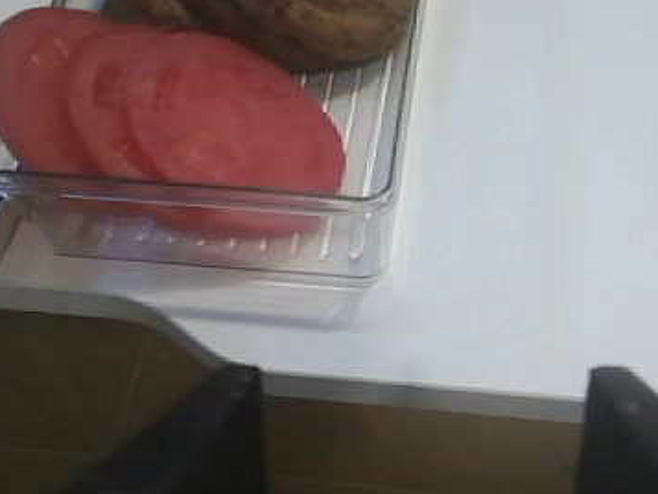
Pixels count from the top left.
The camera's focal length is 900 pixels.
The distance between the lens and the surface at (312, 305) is 31 cm.
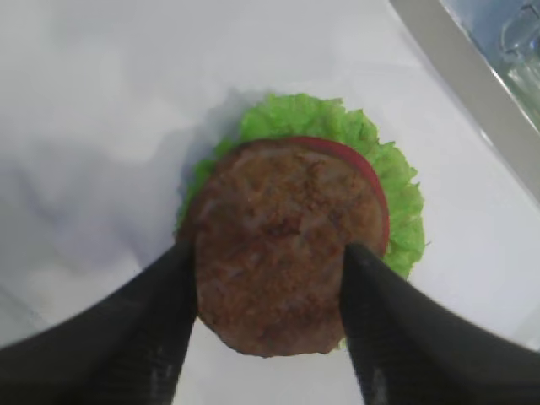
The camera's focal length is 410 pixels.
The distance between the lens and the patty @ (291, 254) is 15 cm.
